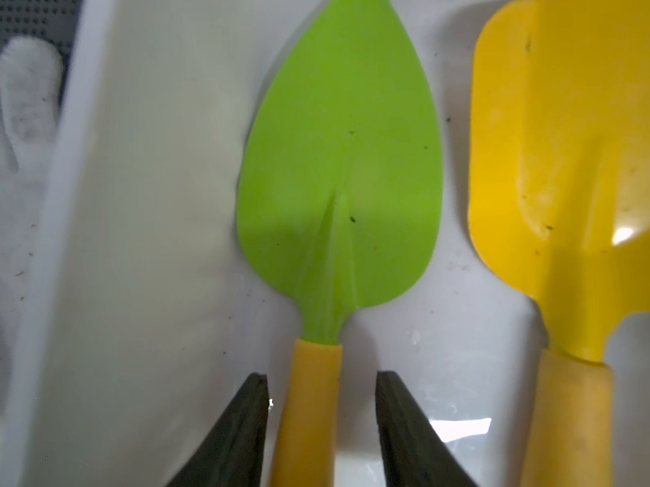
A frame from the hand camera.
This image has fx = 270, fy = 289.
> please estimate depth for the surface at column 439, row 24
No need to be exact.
I'd say 10 centimeters.
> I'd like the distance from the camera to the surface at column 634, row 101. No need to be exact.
Roughly 8 centimeters from the viewpoint.
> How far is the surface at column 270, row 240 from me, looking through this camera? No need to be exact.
Depth: 10 centimeters.
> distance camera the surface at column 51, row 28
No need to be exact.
Estimated at 11 centimeters.
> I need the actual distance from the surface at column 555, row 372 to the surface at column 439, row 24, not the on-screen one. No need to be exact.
12 centimeters or so.
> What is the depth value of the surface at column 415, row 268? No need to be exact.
Close to 10 centimeters.
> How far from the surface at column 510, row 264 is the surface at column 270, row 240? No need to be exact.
~8 centimeters
